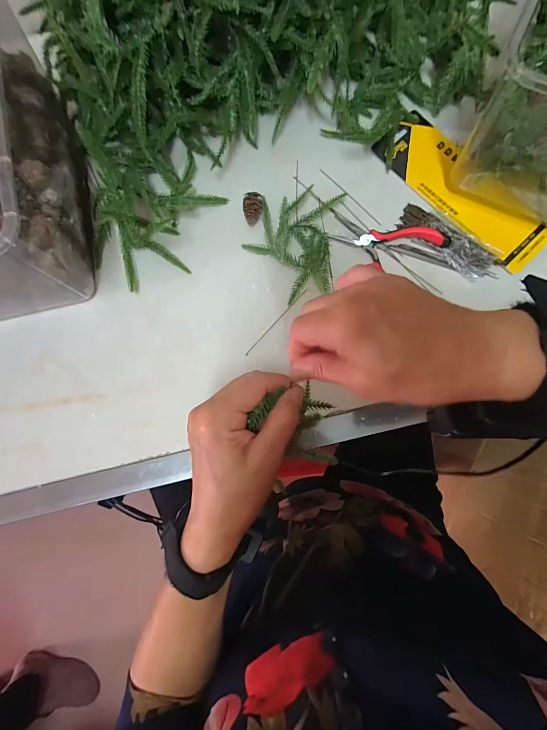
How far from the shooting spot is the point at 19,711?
0.734 metres

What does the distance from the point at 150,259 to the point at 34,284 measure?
0.376 feet

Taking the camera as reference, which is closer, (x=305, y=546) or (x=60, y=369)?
(x=305, y=546)

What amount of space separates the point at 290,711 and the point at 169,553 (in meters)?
0.119

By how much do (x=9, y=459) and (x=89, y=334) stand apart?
15.3 centimetres

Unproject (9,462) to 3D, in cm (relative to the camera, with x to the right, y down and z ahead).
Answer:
(-27.7, 10.2, 33.6)

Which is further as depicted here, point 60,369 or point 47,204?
point 60,369

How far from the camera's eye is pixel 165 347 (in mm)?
354

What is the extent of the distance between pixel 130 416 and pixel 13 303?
165 mm

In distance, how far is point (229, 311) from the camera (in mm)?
359

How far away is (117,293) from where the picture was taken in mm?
368

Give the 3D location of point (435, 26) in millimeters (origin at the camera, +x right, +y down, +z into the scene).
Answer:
(196, -409, 386)

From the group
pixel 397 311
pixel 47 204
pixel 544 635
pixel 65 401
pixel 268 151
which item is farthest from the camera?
pixel 544 635

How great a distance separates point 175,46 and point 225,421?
370mm

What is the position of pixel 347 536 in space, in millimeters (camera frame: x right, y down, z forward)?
(74, 172, 321)

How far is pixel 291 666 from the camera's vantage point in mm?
210

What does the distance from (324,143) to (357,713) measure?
1.683ft

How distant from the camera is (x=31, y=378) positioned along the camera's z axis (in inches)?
13.91

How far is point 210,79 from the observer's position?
32.8cm

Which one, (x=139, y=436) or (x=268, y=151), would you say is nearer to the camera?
(x=139, y=436)

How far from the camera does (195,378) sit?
34.8cm

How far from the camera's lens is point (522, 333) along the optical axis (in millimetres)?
164

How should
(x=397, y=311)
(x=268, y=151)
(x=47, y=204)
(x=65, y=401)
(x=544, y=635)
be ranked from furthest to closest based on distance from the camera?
(x=544, y=635), (x=268, y=151), (x=65, y=401), (x=47, y=204), (x=397, y=311)
